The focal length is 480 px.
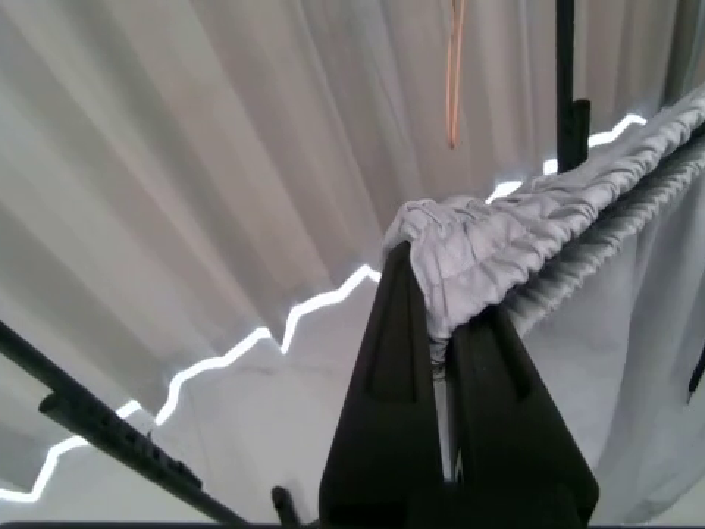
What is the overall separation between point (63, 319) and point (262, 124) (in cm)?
67.8

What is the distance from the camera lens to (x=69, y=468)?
1397 mm

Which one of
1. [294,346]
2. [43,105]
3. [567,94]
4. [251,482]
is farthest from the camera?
[294,346]

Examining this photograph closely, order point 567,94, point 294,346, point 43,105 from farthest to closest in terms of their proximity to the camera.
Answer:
point 294,346 → point 43,105 → point 567,94

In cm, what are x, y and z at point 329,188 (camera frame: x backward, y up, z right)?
(-134.0, 21.0, -6.1)

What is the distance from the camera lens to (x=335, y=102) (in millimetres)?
1188

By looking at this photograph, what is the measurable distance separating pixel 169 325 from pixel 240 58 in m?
0.746

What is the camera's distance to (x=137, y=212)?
1.161 m

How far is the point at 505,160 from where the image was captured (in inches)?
61.18

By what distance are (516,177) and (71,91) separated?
4.200 ft

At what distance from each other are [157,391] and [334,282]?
1.997 ft

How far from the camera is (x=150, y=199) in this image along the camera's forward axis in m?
1.158

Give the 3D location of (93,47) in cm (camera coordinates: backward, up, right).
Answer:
(-94.1, 41.3, -49.2)

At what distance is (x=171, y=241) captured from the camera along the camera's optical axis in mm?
1238

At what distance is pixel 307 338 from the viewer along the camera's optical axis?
1.485m

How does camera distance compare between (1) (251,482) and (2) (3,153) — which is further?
(1) (251,482)

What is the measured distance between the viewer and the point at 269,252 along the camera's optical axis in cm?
138.7

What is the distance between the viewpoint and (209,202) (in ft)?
4.008

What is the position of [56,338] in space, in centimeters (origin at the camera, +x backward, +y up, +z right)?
(-123.0, -18.4, -73.1)

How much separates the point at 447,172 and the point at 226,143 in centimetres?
67.2

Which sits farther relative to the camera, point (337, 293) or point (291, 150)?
point (337, 293)

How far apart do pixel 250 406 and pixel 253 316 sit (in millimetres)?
261

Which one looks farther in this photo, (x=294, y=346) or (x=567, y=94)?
(x=294, y=346)
